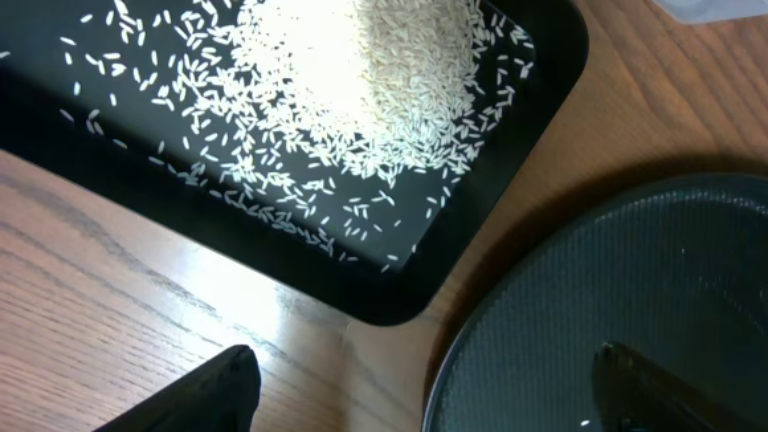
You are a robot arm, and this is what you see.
Prompt: Which direction, left or right, aligns the end effector with the black tray seen at (45, 3)?
Response: Left

Prompt: Looking down the gripper's axis, how far ahead of the tips is the black tray seen at (45, 3)? Report lengths in mm.
Response: 149 mm

Prompt: vertical offset, wrist-cam image, gripper line to the black tray seen at (45, 3)
Report lengths in mm.
Response: 73 mm up

